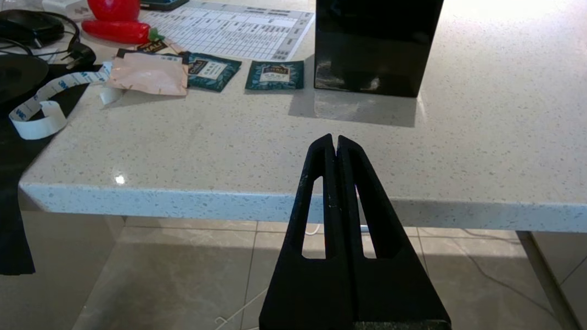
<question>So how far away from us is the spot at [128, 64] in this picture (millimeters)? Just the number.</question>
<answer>465</answer>
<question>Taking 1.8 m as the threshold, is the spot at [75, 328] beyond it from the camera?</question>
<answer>no</answer>
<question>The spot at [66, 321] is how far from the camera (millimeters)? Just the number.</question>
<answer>1168</answer>
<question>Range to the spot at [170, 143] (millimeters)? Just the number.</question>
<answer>387</answer>
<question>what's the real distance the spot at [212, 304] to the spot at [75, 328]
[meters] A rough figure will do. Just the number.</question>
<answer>0.45</answer>
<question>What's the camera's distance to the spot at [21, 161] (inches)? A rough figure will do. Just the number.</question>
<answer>14</answer>
